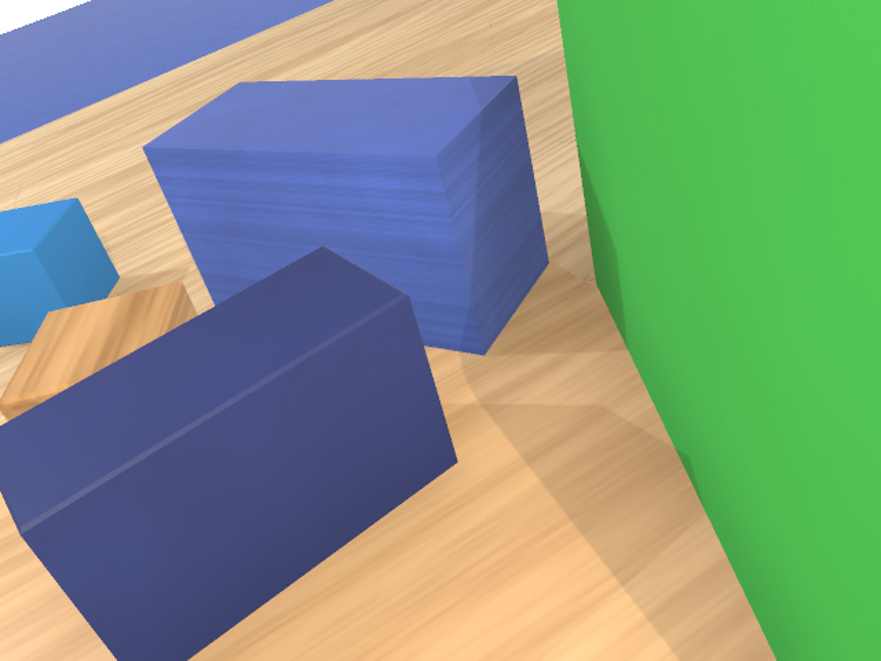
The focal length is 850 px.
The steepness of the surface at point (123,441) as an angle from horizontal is 0°.
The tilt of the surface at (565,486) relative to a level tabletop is 0°.
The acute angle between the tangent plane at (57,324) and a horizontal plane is 0°.
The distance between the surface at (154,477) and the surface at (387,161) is 0.097 m.
